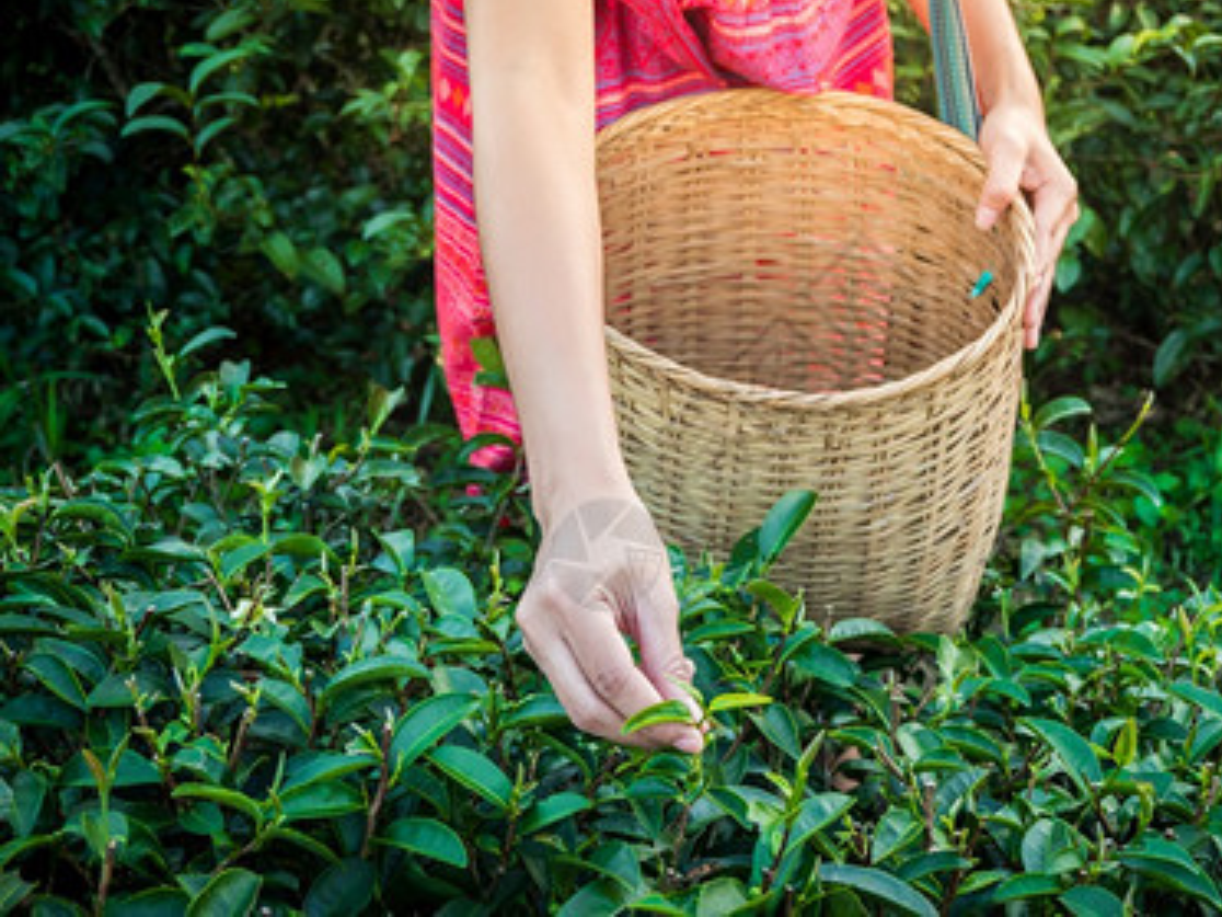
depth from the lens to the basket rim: 4.8 feet.
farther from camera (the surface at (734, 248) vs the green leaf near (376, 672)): The surface at (734, 248).
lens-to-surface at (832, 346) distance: 6.2 feet.
